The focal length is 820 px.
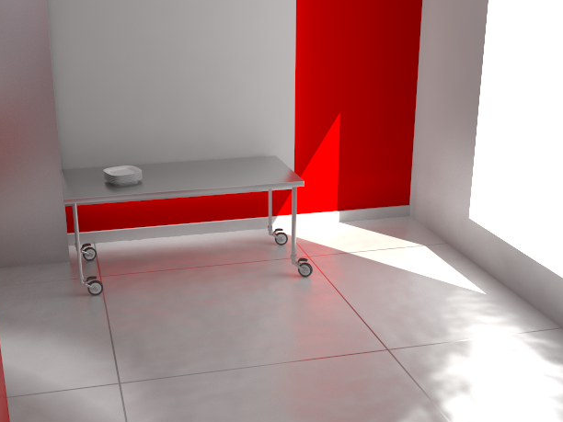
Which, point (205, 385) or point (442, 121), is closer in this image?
point (205, 385)

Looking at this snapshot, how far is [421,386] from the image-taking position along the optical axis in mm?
4206

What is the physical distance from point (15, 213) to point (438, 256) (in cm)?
303

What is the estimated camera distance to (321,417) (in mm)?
3916

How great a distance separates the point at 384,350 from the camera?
4.58 m

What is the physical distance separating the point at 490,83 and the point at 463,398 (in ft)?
7.90

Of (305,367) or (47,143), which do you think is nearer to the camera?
(305,367)

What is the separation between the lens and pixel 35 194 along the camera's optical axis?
562cm

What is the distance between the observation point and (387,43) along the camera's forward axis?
6386mm

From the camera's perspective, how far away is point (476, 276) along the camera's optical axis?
222 inches

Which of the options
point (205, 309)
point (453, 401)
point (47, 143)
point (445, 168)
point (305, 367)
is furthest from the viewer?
point (445, 168)

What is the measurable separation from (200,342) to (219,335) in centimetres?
14

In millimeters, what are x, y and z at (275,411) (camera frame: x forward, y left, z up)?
(3966, 29, -983)

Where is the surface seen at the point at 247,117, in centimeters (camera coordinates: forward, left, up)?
(594, 24, 68)

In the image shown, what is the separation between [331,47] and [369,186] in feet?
3.87

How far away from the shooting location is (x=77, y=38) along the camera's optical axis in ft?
17.9

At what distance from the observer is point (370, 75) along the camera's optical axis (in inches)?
253

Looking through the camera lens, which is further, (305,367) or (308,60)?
(308,60)

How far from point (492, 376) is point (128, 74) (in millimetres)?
3114

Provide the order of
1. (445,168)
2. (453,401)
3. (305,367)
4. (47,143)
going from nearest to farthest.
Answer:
(453,401)
(305,367)
(47,143)
(445,168)

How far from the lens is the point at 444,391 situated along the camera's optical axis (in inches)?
164

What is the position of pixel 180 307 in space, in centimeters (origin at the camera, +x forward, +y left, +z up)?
(510, 63, -61)

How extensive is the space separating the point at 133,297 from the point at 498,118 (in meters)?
2.77
